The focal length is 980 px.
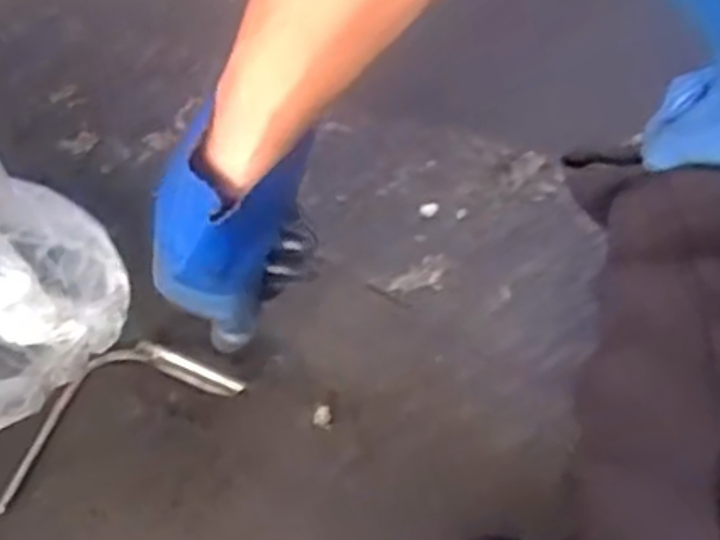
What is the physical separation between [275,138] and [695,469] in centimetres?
31.3

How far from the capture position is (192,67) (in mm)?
963

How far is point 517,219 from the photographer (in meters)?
0.933

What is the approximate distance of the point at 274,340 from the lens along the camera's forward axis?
0.788 meters

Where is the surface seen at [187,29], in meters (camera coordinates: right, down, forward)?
(-0.176, -0.244, 0.995)

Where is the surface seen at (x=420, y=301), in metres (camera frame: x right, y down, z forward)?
(0.043, 0.027, 0.853)

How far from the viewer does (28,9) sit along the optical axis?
0.964 m

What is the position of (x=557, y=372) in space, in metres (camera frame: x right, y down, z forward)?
(0.145, 0.082, 0.837)

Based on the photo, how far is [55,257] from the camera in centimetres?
75.2

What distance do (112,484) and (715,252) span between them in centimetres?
46.6

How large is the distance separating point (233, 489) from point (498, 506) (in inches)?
7.42

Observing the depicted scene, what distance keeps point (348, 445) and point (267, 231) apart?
0.252m

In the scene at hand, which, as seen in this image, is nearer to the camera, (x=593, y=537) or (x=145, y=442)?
(x=593, y=537)

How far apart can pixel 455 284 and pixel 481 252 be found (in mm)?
50

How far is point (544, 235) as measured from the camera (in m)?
0.927

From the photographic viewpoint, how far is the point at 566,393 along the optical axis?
0.824 m

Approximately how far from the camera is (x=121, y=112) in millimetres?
911

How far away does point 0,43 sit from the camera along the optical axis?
93.5 cm

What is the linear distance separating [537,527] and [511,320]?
18.8 centimetres
